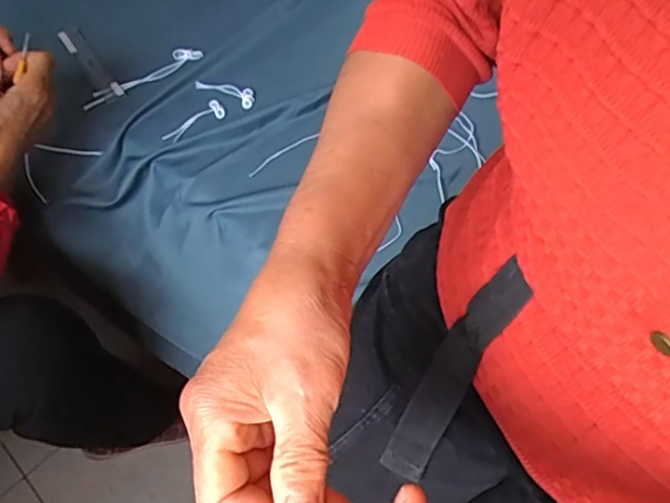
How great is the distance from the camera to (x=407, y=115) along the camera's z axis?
338 mm

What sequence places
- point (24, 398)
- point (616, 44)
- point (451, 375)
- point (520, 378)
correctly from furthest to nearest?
point (24, 398) > point (451, 375) > point (520, 378) > point (616, 44)

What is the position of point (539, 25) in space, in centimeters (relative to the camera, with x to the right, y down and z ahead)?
(9.2, -10.3, 26.9)

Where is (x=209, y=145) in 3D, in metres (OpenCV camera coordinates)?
(-0.153, -0.129, 0.694)

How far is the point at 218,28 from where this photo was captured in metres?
0.773

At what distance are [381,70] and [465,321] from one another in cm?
17.3

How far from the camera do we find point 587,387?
337 millimetres

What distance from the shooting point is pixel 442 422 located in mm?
440

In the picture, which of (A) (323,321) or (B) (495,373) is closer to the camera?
(A) (323,321)

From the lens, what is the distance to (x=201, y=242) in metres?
0.706

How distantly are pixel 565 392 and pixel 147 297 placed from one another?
0.541 m

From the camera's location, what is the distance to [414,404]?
44.4 cm

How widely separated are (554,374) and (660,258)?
0.411ft

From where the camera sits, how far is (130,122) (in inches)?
27.44

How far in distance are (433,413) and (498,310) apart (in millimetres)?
113

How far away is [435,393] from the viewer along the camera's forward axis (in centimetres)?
43.8

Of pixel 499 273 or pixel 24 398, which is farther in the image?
pixel 24 398

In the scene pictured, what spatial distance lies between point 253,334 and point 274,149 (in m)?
0.481

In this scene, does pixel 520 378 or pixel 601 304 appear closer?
pixel 601 304

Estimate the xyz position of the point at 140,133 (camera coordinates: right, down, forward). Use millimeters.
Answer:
(-239, -145, 693)

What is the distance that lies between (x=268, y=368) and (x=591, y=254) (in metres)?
0.160

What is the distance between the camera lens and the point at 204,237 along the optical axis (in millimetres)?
697

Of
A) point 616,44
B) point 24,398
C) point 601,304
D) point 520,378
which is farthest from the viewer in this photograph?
point 24,398
